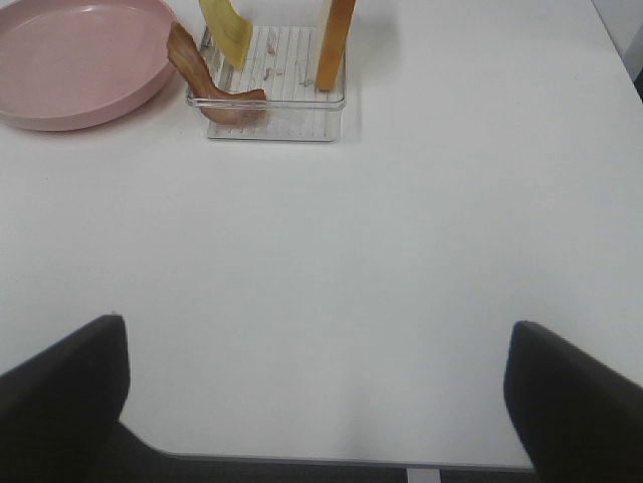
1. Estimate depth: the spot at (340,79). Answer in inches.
19.0 in.
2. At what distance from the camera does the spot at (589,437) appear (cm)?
9.0 cm.
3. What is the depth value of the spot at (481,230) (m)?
0.391 m.
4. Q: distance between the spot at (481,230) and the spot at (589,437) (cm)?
31.2 cm.
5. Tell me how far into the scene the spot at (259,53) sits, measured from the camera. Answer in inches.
20.4 in.
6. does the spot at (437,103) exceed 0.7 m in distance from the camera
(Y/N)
N.
